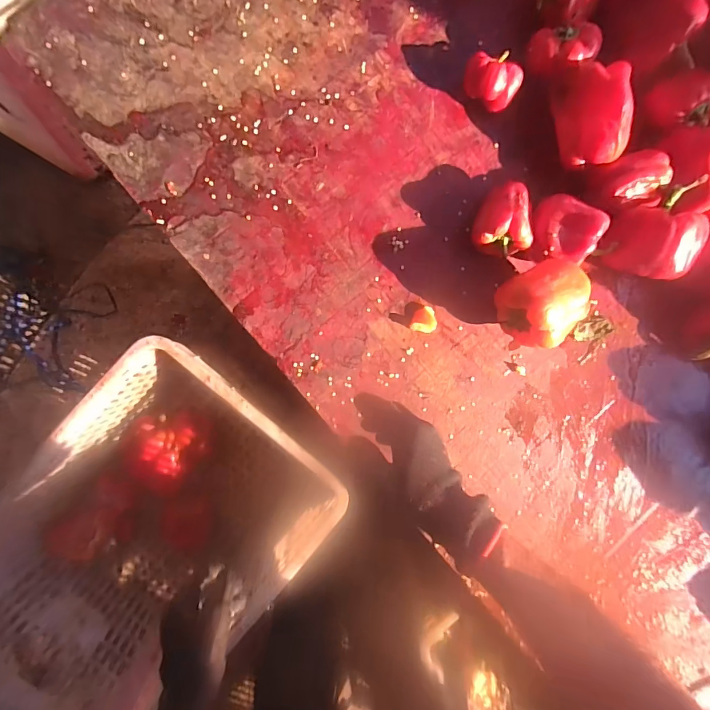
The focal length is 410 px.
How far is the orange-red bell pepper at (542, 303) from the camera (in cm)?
45.6
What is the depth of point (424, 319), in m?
0.477
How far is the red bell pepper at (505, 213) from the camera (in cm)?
46.2
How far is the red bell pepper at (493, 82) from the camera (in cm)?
45.5
